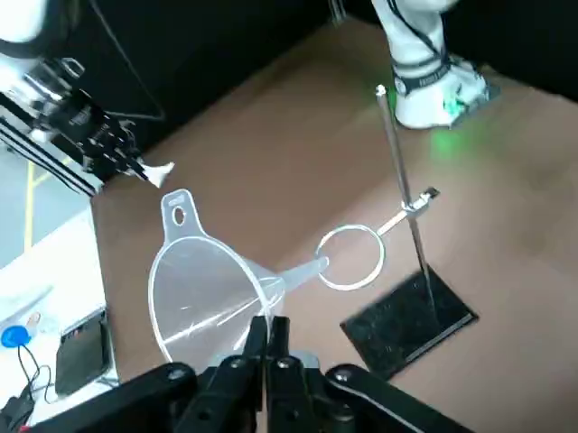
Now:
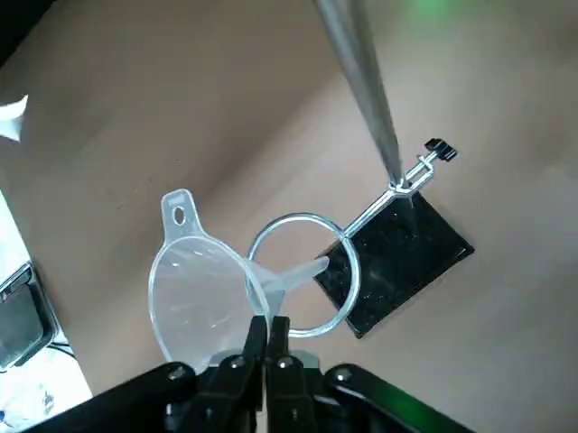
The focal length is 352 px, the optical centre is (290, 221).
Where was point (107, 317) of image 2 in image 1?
[159, 357]
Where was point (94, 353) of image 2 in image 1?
hidden
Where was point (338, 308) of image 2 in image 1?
[363, 357]
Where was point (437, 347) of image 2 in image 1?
[449, 399]
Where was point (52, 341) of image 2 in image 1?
[104, 376]
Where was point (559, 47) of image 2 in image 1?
[533, 181]
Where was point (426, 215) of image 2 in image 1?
[439, 287]
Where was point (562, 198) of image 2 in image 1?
[546, 282]
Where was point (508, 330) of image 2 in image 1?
[511, 387]
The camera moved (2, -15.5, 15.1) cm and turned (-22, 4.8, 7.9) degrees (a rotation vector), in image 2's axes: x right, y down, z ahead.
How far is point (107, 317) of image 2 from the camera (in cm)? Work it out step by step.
Match in image 1: (159, 357)
Lens distortion: small
Corrected for the turn = (159, 357) rotated by (22, -4.8, -7.9) degrees = (146, 235)
Disparity in y = 235 - 317 = -82 px
Pixels from centre = 235 - 221 = 14 px
Depth = (focal length · move down - pixels from centre · move ahead) / disparity = (352 · (-15.5) - 14 · 15.1) / (-82) = (-5456 - 211.4) / (-82) = -5667.4 / (-82) = 69.1 cm
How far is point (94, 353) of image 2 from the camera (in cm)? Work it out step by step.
Match in image 1: hidden, so can't triangulate
Depth by eye ≈ 70.2 cm
